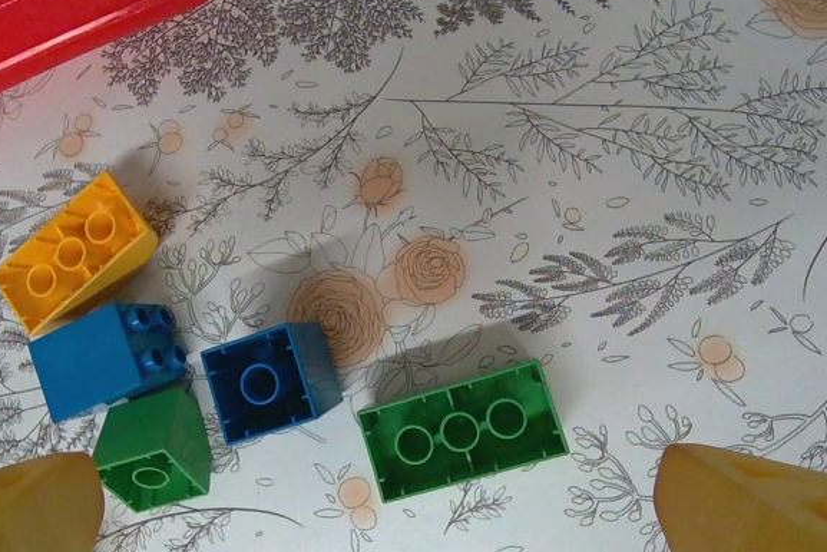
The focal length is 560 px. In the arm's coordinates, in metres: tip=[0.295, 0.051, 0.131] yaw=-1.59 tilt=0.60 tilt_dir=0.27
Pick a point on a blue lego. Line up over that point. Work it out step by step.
Blue lego: at (274, 380)
Spot straight below the gripper: (434, 407)
Error right in the picture ≈ -0.051 m
Error up in the picture ≈ 0.011 m
Picture right, in the arm's axes = (cos(yaw), sin(yaw)) = (cos(-1.59), sin(-1.59)) = (-0.019, -1.000)
Picture up, in the arm's axes = (-sin(yaw), cos(yaw)) = (1.000, -0.019)
Move = error right × picture right + error up × picture up = -0.051 × (-0.019, -1.000) + 0.011 × (1.000, -0.019) = (0.012, 0.051) m
Target = tip + move = (0.295, 0.051) + (0.012, 0.051) = (0.307, 0.102) m
Distance to move = √(0.012² + 0.051²) = 0.052 m
Lined up before the move (within 0.02 m)? 0.052 ≥ 0.02, so no
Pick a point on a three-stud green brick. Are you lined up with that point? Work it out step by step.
Three-stud green brick: at (490, 423)
Spot straight below the gripper: (434, 407)
Error right in the picture ≈ 0.019 m
Error up in the picture ≈ -0.005 m
Picture right, in the arm's axes = (cos(yaw), sin(yaw)) = (cos(-1.59), sin(-1.59)) = (-0.019, -1.000)
Picture up, in the arm's axes = (-sin(yaw), cos(yaw)) = (1.000, -0.019)
Move = error right × picture right + error up × picture up = 0.019 × (-0.019, -1.000) + (-0.005) × (1.000, -0.019) = (-0.005, -0.019) m
Target = tip + move = (0.295, 0.051) + (-0.005, -0.019) = (0.290, 0.032) m
Distance to move = √((-0.005)² + (-0.019)²) = 0.01965 m
Lined up (within 0.02 m)? 0.01965 < 0.02, so yes
